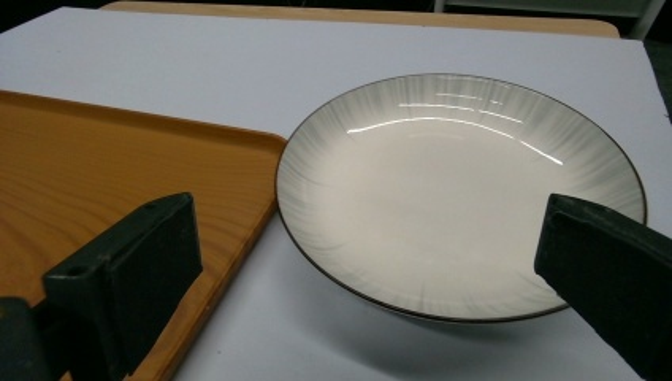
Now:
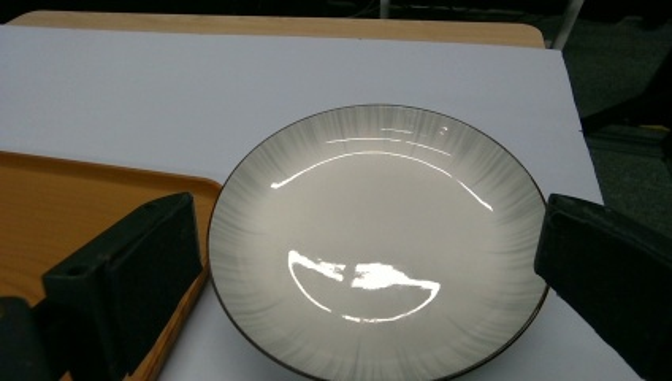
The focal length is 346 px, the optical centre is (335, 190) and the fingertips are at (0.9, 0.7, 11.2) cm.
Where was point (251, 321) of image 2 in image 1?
[318, 255]
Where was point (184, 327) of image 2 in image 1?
[249, 256]
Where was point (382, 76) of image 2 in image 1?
[446, 58]
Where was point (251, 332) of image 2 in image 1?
[319, 260]
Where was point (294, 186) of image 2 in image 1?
[357, 145]
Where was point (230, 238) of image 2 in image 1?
[296, 184]
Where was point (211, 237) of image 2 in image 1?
[279, 178]
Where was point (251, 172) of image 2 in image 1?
[317, 127]
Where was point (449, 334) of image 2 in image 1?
[519, 287]
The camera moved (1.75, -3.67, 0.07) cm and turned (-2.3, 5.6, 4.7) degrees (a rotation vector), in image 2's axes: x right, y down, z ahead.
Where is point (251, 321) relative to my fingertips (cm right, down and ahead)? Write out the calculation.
Match in image 1: (318, 255)
Lens distortion: small
Corrected for the turn = (318, 255) rotated by (2.3, -5.6, -4.7) degrees = (289, 244)
Disparity in y = 244 - 321 = -77 px
Pixels from centre = 244 - 190 = 54 px
Depth = (focal length * move down - pixels from centre * move ahead) / disparity = (346 * (-3.67) - 54 * 0.07) / (-77) = (-1269.82 - 3.78) / (-77) = -1273.6 / (-77) = 16.5 cm
Right of the camera = (x - centre x) * depth / focal length = (251 - 335) * 16.5 / 346 = -4.0 cm
Down from the camera = (y - centre y) * depth / focal length = (321 - 190) * 16.5 / 346 = 6.2 cm
Offset = (right, down, depth) - fingertips = (-4.0, 6.2, 16.5) - (0.9, 0.7, 11.2) = (-4.9, 5.5, 5.3) cm
Would closing now pinch that exact spot? no
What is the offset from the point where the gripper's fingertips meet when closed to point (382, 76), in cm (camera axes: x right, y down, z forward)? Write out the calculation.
Match in image 1: (446, 58)
Lens distortion: small
Corrected for the turn = (446, 58) rotated by (2.3, -5.6, -4.7) degrees = (400, 38)
Disparity in y = 38 - 76 = -38 px
Pixels from centre = 38 - 190 = -152 px
Depth = (focal length * move down - pixels from centre * move ahead) / disparity = (346 * (-3.67) - (-152) * 0.07) / (-38) = (-1269.82 - (-10.64)) / (-38) = -1259.18 / (-38) = 33.1 cm
Right of the camera = (x - centre x) * depth / focal length = (382 - 335) * 33.1 / 346 = 4.5 cm
Down from the camera = (y - centre y) * depth / focal length = (76 - 190) * 33.1 / 346 = -10.9 cm
Offset = (right, down, depth) - fingertips = (4.5, -10.9, 33.1) - (0.9, 0.7, 11.2) = (3.6, -11.6, 21.9) cm
Would closing now pinch that exact spot? no
